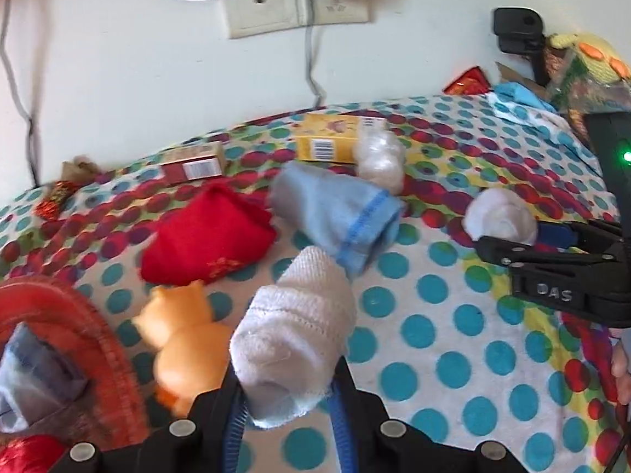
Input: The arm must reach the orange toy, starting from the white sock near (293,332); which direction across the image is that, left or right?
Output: left
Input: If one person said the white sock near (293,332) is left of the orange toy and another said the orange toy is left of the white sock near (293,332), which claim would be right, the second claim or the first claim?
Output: the second claim
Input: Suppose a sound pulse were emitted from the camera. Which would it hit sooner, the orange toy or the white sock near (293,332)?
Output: the white sock
